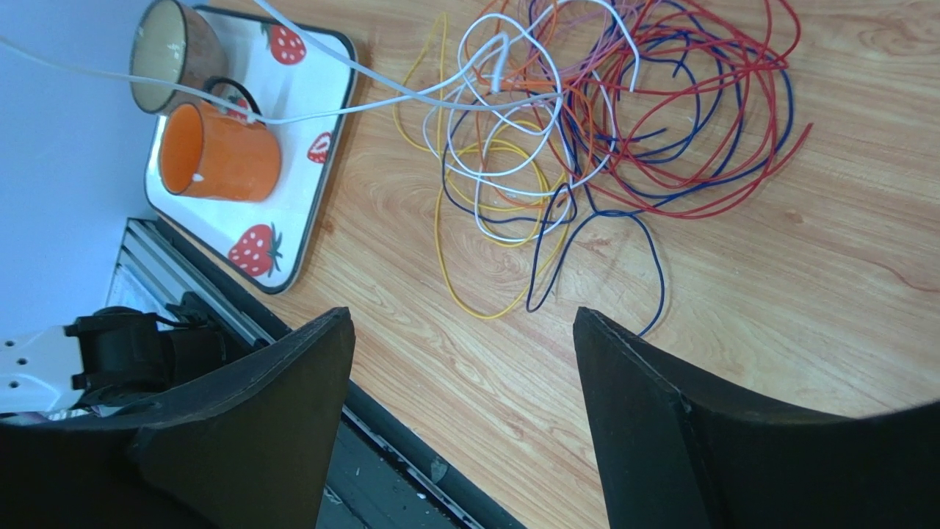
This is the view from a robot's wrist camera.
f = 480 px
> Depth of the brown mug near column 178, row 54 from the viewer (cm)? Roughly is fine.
52
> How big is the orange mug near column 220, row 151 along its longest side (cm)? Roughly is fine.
12
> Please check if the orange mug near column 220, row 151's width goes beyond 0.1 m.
no
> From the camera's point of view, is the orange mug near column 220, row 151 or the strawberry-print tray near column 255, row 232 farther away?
strawberry-print tray
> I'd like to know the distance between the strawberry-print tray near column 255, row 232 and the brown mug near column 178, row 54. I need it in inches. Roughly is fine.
9
